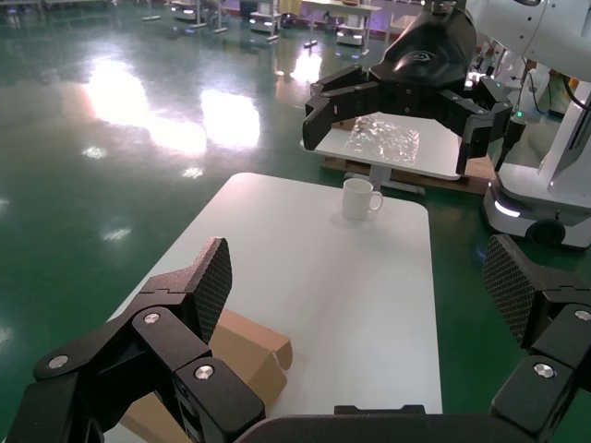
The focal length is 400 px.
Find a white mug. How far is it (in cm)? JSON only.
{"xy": [358, 189], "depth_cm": 101.1}
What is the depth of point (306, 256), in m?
0.90
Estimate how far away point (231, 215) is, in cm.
101.7
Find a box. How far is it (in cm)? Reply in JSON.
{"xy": [250, 346], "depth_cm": 61.2}
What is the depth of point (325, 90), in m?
0.30
